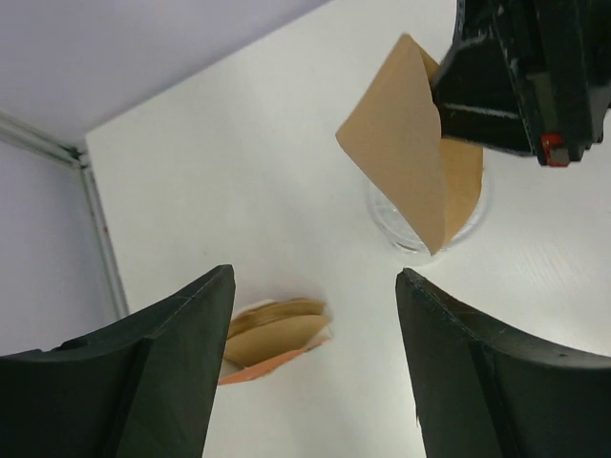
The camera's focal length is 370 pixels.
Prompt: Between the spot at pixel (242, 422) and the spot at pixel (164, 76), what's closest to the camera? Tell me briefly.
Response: The spot at pixel (242, 422), it seems.

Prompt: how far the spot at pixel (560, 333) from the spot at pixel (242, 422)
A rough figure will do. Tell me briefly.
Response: I get 43 cm.

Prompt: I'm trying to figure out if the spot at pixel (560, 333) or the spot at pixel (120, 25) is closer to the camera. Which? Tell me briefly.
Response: It's the spot at pixel (560, 333).

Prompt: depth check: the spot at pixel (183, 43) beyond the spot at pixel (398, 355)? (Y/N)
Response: Y

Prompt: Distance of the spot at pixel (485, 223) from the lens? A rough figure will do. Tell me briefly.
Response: The depth is 50 cm.

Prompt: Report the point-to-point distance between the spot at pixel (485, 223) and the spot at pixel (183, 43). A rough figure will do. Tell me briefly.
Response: Looks like 54 cm.

